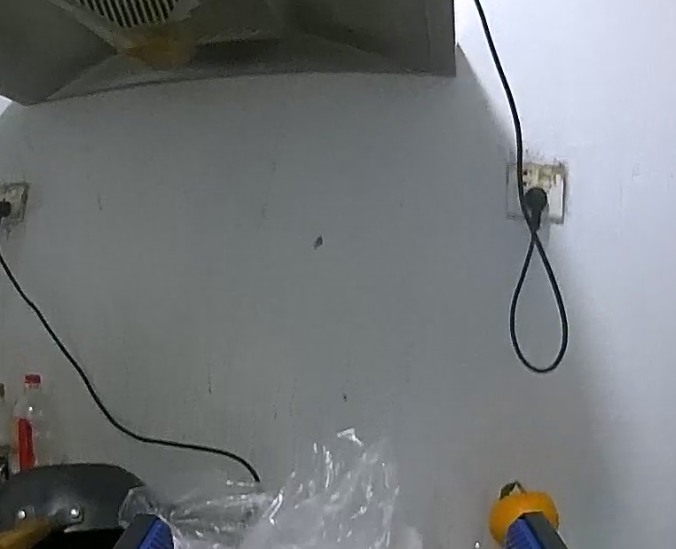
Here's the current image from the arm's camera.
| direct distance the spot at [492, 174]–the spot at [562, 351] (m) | 0.290 |
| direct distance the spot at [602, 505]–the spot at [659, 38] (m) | 0.802 |
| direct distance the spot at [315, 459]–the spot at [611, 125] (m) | 0.686 |
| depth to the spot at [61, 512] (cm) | 59.7 |
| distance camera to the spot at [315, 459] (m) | 0.623 |
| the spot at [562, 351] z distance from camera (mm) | 765 |
